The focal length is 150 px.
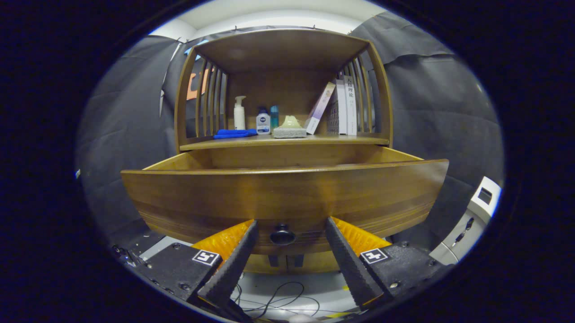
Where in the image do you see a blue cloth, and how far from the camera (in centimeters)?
[234,133], 48.9 centimeters

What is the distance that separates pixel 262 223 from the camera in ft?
0.45

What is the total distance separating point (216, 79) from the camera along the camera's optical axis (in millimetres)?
466

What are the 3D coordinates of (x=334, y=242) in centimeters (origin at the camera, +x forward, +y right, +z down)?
(10.9, 3.9, 8.2)

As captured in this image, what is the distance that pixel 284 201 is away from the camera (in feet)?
0.42

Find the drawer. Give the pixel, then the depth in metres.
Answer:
(287,197), 0.127 metres

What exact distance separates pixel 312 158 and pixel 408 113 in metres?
0.75

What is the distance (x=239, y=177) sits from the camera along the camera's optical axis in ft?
0.39

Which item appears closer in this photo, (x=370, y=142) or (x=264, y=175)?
(x=264, y=175)

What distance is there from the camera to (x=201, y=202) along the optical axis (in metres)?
0.12

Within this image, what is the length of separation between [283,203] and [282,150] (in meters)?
0.26

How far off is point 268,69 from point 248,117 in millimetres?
287

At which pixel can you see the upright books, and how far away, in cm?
(342, 107), 45.0 cm

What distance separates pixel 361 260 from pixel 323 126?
2.037ft

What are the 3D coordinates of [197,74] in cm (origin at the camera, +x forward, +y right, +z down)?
(71.3, -72.6, -78.8)

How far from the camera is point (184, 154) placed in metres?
0.26

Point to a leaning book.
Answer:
(320, 107)

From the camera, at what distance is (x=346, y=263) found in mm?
70

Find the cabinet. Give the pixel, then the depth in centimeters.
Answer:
(283,89), 57.6 centimeters

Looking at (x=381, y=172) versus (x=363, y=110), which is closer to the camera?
(x=381, y=172)

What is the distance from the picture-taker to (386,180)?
129 mm

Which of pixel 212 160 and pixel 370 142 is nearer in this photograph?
pixel 370 142

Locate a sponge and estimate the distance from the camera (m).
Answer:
(289,126), 0.318 m
